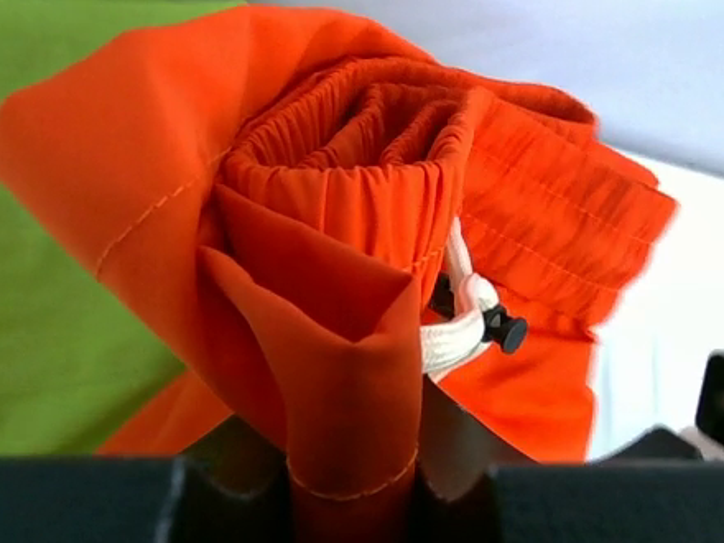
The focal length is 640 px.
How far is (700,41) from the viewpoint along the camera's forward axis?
1.043 ft

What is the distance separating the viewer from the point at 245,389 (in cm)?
9.3

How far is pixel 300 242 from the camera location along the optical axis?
0.333 feet

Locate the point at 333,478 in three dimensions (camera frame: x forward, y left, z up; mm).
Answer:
(71, 3, -23)

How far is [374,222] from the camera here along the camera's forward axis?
125mm

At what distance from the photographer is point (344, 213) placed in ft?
0.395

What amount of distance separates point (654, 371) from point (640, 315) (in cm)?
4.5

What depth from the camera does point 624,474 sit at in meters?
0.034

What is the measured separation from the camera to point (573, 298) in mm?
237

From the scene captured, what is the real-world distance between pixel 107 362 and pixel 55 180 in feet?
0.585

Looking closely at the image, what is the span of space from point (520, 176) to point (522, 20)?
128mm

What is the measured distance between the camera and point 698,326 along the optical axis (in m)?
0.530

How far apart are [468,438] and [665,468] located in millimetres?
50

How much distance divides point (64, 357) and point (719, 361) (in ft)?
0.869

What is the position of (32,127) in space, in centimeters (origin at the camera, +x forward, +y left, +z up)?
(10.4, 5.4, 2.4)

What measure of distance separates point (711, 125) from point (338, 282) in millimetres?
436

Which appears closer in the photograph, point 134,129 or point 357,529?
point 357,529

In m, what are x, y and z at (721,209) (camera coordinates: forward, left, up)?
(0.562, -0.317, 0.055)

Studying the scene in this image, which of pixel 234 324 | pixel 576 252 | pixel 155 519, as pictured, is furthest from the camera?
pixel 576 252

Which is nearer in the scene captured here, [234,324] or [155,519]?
[155,519]

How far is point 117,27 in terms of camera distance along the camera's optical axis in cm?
26.8

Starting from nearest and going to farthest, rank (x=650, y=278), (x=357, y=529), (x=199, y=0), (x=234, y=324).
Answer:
(x=357, y=529) → (x=234, y=324) → (x=199, y=0) → (x=650, y=278)

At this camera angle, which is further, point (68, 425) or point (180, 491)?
point (68, 425)
